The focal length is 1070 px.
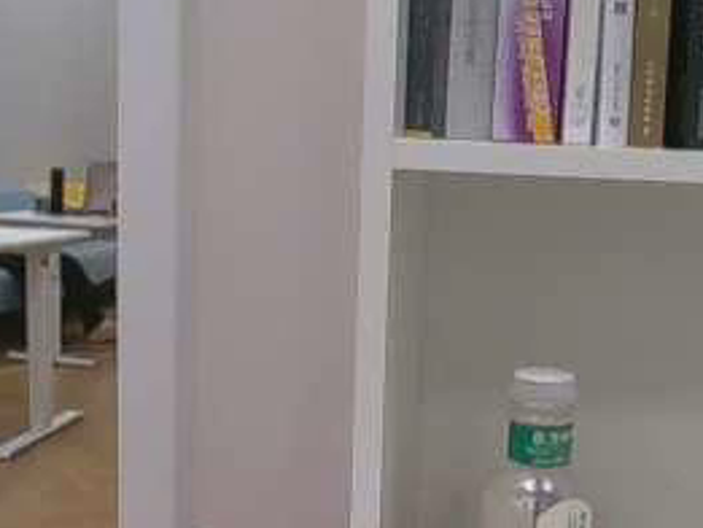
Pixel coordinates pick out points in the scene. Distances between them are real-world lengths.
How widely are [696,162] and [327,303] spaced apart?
0.365 meters

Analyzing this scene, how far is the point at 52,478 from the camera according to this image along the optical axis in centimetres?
328.6

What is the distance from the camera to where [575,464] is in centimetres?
83.0

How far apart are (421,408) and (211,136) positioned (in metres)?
0.275

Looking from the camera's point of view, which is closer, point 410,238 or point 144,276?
point 410,238

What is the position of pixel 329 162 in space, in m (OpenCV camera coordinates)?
(-0.015, -0.079, 0.848)

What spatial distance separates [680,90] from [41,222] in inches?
173.70

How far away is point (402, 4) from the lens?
2.005ft

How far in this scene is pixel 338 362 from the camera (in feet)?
2.833

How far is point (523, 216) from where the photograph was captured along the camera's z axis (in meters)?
0.815

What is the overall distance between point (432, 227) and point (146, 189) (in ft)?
0.767

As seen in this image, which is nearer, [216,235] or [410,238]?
[410,238]

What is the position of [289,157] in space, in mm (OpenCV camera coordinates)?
(-47, -84, 854)

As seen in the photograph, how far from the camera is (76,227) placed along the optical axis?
4.337 meters

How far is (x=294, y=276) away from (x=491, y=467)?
0.722 feet

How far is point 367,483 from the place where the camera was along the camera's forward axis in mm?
616

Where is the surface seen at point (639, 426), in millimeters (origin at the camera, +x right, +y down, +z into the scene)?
(228, 129, 817)

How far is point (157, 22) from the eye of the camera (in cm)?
85.1

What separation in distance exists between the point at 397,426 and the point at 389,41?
26.8cm

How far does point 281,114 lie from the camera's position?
851 millimetres
